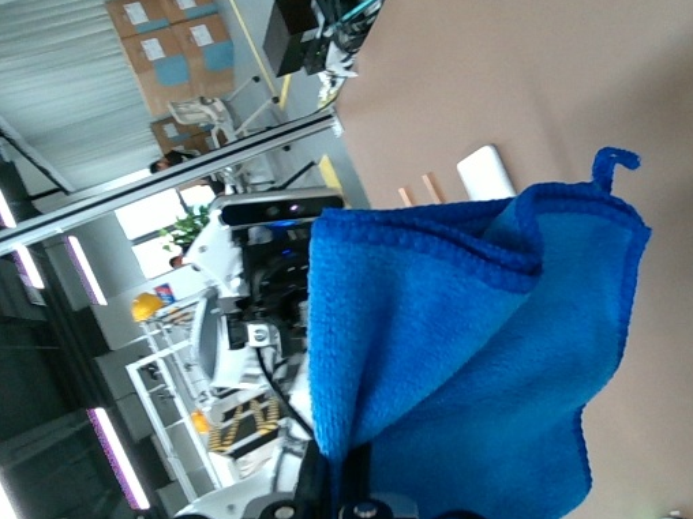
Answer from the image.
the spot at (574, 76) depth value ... 60.3 cm
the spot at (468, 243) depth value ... 14.1 cm
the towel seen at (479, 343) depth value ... 14.6 cm
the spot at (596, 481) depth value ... 90.0 cm
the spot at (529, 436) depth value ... 16.6 cm
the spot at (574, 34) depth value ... 58.0 cm
